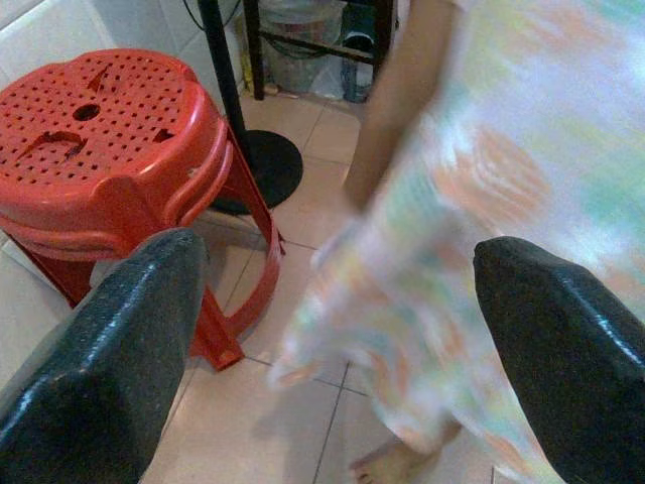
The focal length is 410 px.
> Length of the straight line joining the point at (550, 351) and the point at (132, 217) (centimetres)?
46.9 centimetres
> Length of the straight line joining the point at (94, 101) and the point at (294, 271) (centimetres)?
50.0 centimetres
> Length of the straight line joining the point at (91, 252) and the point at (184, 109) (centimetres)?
20.5 centimetres
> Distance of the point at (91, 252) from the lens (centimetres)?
48.3 centimetres
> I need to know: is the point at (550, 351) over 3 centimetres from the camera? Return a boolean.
True
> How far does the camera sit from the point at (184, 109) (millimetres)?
495 millimetres
